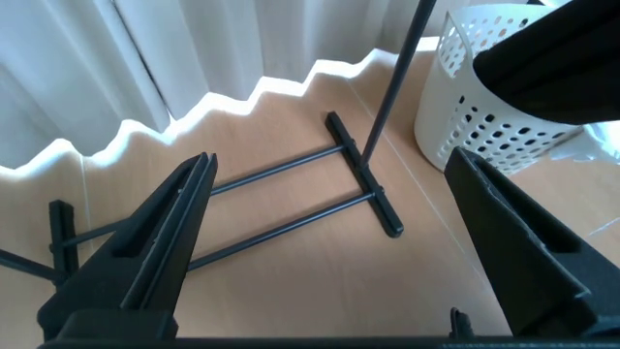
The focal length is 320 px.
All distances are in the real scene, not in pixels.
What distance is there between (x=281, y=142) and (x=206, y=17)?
1.230ft

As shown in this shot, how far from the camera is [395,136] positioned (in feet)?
3.190

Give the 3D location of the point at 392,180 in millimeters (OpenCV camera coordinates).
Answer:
(240, 20, 894)

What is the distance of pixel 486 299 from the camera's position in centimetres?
74.8

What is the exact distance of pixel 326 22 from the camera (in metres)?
0.940

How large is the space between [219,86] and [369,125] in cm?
46.6

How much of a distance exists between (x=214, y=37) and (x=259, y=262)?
56.1cm

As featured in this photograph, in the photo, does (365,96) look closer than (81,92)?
No

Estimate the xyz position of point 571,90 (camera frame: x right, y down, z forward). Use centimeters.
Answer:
(44.6, -14.0, 53.3)

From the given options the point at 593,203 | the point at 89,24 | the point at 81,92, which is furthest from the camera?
the point at 593,203

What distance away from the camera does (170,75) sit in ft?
2.631

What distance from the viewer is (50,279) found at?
671 mm

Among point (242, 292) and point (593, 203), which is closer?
point (242, 292)

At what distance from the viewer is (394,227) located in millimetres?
795

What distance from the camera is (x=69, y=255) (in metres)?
0.736

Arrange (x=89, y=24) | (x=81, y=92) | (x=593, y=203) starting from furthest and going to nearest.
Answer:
(x=593, y=203)
(x=81, y=92)
(x=89, y=24)

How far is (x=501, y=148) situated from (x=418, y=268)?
34.0 cm

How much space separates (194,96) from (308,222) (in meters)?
0.488

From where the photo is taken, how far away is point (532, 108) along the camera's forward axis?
23.20 inches

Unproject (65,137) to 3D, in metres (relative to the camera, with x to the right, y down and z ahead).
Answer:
(-0.608, -0.091, 0.793)

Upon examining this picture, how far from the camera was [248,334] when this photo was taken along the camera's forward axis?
68.9cm

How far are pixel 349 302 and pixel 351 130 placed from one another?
49.6cm

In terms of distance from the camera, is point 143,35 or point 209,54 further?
point 209,54
